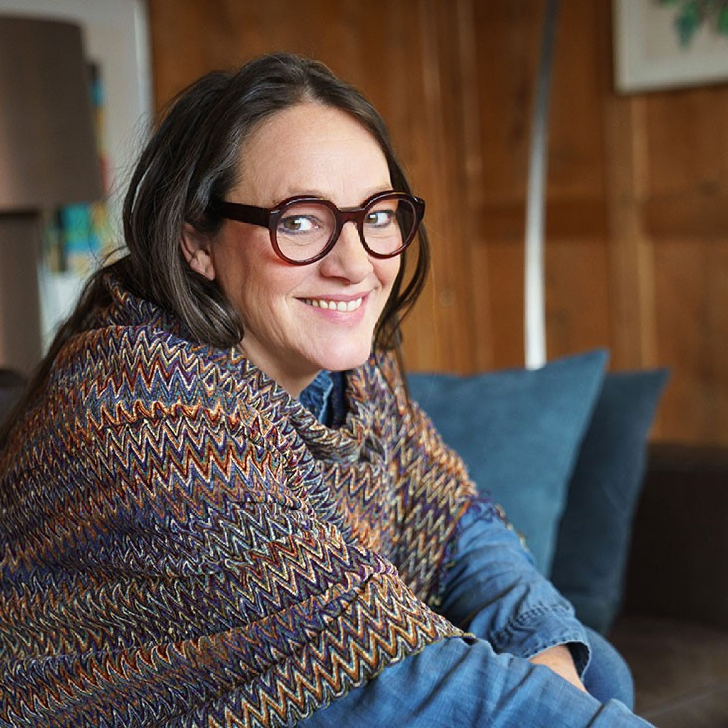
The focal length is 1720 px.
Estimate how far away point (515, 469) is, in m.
1.597
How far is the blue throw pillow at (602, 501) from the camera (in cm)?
160.8
